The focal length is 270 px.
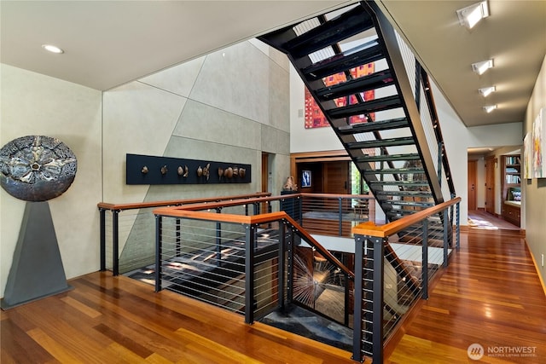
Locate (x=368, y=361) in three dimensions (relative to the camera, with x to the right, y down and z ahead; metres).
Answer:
(0.61, 1.14, 1.72)

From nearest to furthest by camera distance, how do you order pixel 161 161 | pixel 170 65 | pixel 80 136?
1. pixel 170 65
2. pixel 80 136
3. pixel 161 161

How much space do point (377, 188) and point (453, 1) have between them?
9.91 feet

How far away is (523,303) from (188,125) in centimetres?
514

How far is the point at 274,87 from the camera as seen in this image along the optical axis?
775 cm

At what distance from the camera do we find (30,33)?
7.04 feet

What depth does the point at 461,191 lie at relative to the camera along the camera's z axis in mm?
6648

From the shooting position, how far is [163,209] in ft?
9.18

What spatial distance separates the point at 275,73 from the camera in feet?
25.7

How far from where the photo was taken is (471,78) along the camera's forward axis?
3.47m

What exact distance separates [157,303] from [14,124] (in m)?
2.38

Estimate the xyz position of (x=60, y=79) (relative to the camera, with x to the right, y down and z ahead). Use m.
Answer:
(-2.47, -1.19, 3.14)

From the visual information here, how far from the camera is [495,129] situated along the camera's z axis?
245 inches

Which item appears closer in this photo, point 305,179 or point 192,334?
point 192,334

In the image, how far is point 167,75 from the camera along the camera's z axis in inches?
180

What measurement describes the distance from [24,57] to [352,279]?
473 cm

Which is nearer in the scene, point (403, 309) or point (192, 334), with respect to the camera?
point (192, 334)

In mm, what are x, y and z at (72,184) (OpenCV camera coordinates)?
(-2444, 31, 3283)

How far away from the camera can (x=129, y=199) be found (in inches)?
157

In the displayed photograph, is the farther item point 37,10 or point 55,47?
point 55,47

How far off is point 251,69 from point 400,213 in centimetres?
480

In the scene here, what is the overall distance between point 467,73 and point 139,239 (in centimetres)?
508

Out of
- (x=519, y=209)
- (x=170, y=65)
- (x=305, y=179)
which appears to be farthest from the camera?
(x=305, y=179)
